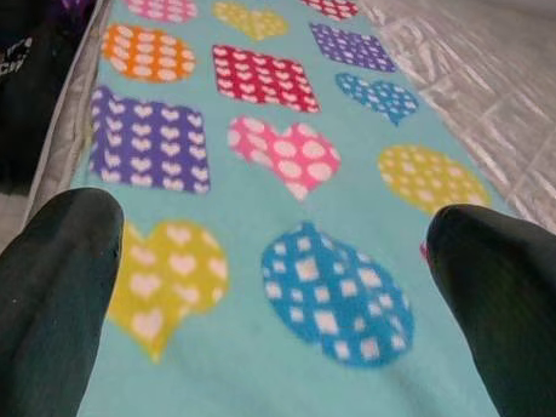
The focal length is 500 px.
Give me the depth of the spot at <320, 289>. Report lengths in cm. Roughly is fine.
Its depth is about 40 cm.
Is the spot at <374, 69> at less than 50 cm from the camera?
No
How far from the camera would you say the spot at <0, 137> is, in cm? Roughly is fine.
About 80 cm.
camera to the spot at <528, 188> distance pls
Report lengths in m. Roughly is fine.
0.64 m from the camera.
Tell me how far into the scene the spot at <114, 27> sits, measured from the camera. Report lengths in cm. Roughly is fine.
I'd say 61 cm.
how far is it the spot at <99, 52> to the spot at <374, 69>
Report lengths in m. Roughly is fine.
Somewhere around 0.43 m.
